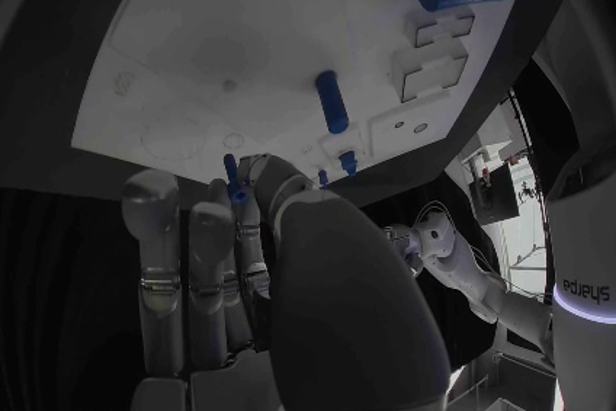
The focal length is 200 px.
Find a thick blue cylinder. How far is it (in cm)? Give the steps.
Position in the image: (327, 87)
Endpoints: (323, 73), (340, 132)
Apparent size = sqrt((340 - 323)**2 + (132 - 73)**2) = 61 px
Real size ~ 3.9 cm
Distance = focal length * real size / apparent size = 200 * 3.9 / 61 = 12.8 cm
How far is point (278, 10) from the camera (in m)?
0.08
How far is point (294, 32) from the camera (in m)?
0.09
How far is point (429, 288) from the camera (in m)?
1.19
